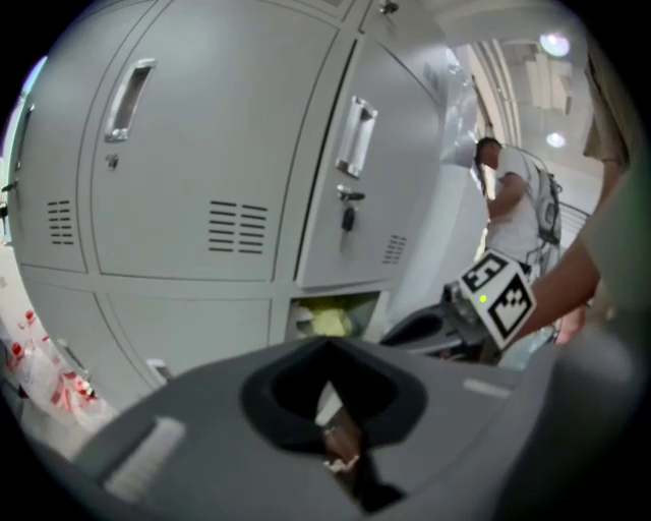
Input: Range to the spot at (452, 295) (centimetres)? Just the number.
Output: 15.7
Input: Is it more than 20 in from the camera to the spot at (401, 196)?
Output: no
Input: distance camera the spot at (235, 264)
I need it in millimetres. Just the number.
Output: 172
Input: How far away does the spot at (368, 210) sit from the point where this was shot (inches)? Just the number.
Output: 9.1
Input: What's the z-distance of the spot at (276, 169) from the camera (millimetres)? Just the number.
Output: 150
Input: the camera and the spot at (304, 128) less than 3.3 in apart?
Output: no
